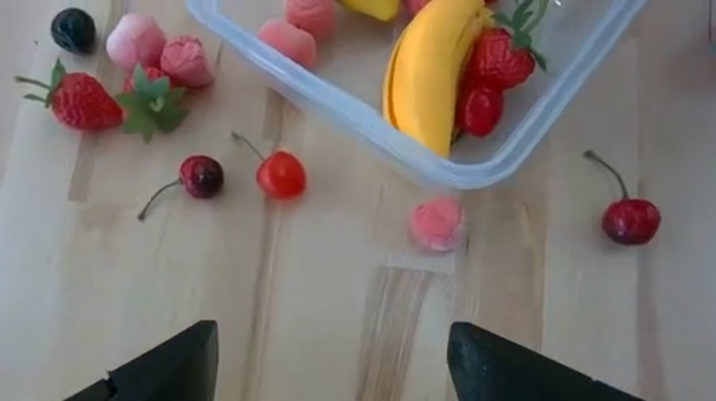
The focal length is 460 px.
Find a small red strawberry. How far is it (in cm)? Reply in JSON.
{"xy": [87, 111], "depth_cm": 25.3}
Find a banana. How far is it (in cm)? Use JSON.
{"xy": [433, 49], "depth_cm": 22.2}
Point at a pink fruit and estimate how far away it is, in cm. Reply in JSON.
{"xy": [283, 36], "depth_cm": 24.0}
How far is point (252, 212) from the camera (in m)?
0.251
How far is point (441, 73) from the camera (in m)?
0.223
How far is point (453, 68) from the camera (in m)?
0.225
